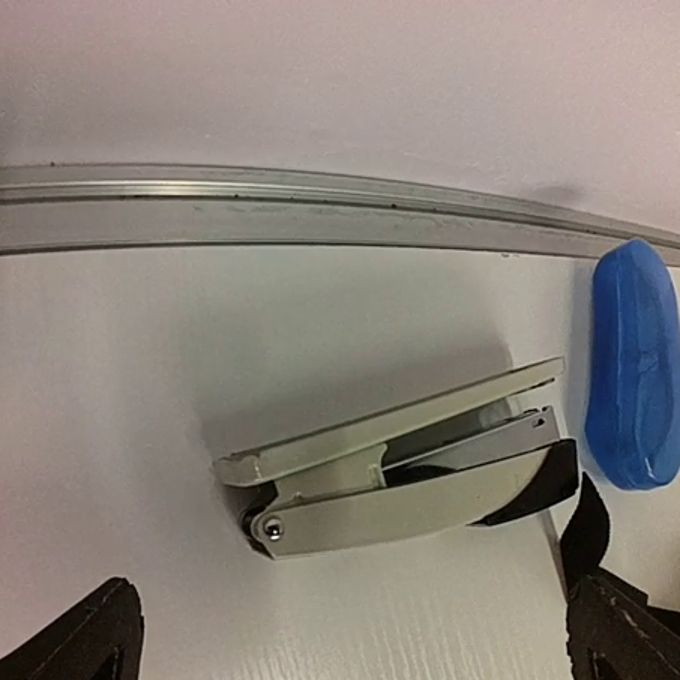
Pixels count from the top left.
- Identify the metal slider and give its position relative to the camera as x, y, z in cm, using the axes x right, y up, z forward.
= 3.5, -3.8, 17.8
